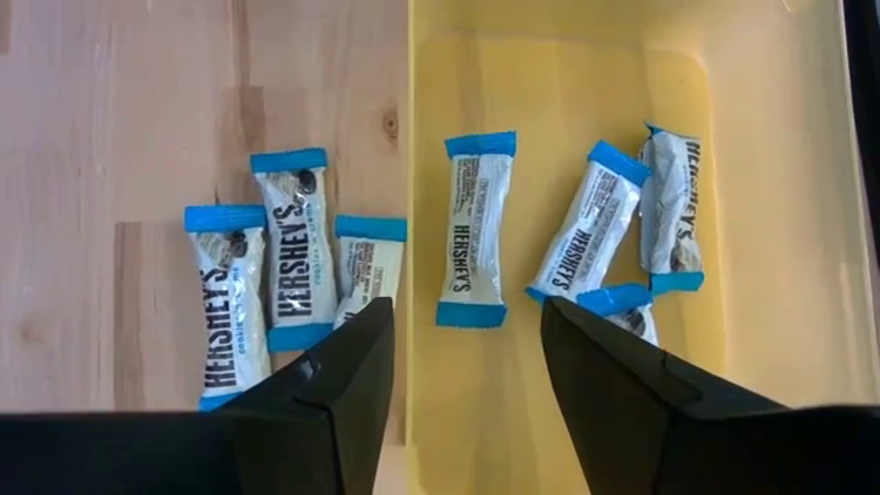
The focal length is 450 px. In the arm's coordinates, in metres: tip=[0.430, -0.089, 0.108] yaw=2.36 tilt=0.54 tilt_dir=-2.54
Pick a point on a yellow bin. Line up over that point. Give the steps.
Yellow bin: pixel (557, 69)
Going straight down, the gripper lands at: (435, 322)
Error right in the picture ≈ 0.065 m
Error up in the picture ≈ 0.133 m
Picture right, in the arm's axes = (cos(yaw), sin(yaw)) = (cos(2.36), sin(2.36)) = (-0.710, 0.704)
Picture up, in the arm's axes = (-sin(yaw), cos(yaw)) = (-0.704, -0.710)
Move = error right * picture right + error up * picture up = 0.065 * (-0.710, 0.704) + 0.133 * (-0.704, -0.710) = (-0.140, -0.049) m
Target = tip + move = (0.430, -0.089) + (-0.140, -0.049) = (0.290, -0.138) m
Length of the move = sqrt((-0.140)^2 + (-0.049)^2) = 0.148 m
Lined up to begin with (within 0.02 m)? 0.148 >= 0.02, so no
